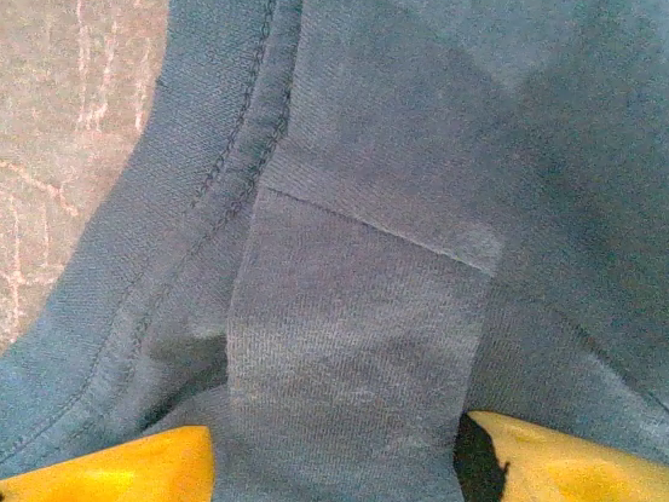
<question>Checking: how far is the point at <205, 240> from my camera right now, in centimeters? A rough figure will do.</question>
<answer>10</answer>
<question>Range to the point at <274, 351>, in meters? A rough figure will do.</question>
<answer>0.09</answer>
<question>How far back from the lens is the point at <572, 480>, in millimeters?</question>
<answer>70</answer>
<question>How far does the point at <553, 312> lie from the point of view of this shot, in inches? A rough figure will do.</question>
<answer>4</answer>
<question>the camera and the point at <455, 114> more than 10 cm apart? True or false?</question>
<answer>false</answer>
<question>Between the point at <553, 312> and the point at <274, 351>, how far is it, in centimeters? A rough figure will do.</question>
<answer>5</answer>
